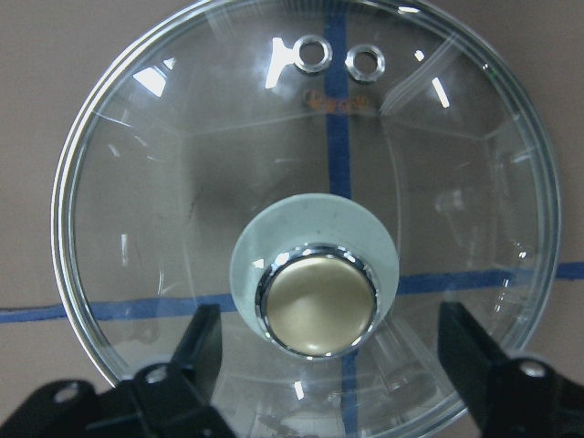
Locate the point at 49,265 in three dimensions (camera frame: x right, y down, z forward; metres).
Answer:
(-0.121, 0.023, 0.206)

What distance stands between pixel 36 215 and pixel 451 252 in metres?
0.204

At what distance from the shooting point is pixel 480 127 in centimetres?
20.4

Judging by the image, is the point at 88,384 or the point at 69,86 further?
the point at 69,86

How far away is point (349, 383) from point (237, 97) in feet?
0.518

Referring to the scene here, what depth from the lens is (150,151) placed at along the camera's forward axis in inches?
7.96

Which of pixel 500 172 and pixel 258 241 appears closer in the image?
pixel 258 241

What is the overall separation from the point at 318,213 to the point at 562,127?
134mm

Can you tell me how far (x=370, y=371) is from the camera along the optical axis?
0.735 feet

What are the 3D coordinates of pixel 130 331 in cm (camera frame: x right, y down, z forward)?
(-8.5, 5.8, 21.6)

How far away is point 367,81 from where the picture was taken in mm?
197

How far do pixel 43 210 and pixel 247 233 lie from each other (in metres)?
0.108

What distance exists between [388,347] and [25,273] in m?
0.187

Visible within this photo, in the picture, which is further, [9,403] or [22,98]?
[9,403]

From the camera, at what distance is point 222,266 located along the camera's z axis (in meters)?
0.212

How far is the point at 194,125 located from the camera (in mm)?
201

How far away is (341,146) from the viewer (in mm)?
202

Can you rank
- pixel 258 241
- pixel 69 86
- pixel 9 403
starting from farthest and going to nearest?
pixel 9 403 > pixel 69 86 > pixel 258 241

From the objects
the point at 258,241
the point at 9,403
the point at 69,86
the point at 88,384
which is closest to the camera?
the point at 88,384

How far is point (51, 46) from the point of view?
188 millimetres

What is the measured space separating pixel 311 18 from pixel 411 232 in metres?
0.112

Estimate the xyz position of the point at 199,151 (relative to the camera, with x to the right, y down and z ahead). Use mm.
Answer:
(-46, -32, 202)

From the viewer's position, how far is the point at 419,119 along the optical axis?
201mm
